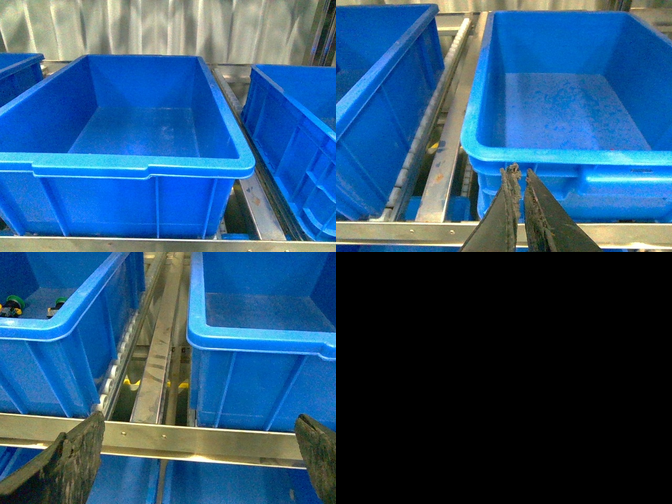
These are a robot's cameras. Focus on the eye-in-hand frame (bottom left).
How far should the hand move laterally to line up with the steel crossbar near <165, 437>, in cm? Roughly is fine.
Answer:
2 cm to the left
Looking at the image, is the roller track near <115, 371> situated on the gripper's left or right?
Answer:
Left
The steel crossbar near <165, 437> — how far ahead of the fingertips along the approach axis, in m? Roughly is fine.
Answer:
Roughly 0.14 m
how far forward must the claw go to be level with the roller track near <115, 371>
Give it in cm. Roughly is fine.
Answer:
Roughly 26 cm
